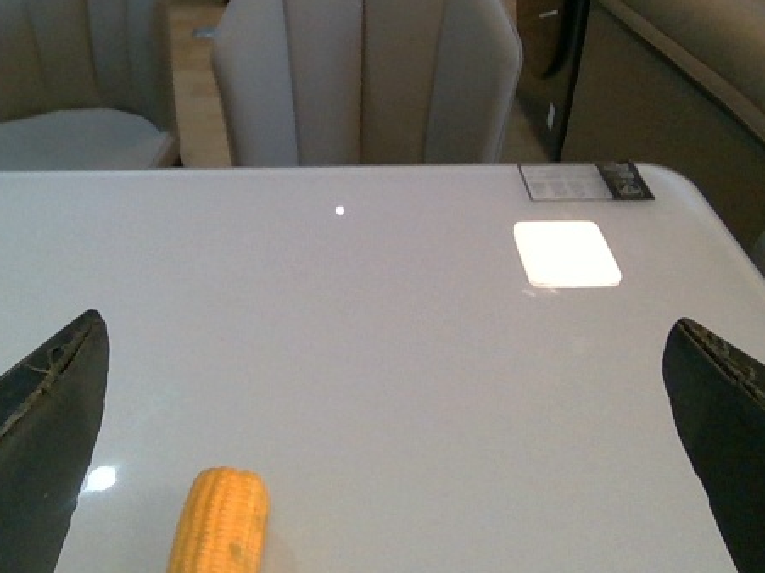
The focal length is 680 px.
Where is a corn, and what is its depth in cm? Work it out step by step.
Position in the image: (219, 529)
Edges: (179, 523), (265, 540)
Apparent size = sqrt((265 - 179)^2 + (540 - 523)^2) = 88 px
Physical size: about 4.9 cm
Distance = focal length * physical size / apparent size = 680 * 4.9 / 88 = 37.9 cm
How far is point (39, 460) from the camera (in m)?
0.079
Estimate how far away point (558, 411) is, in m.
0.512
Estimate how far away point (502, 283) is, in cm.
64.0
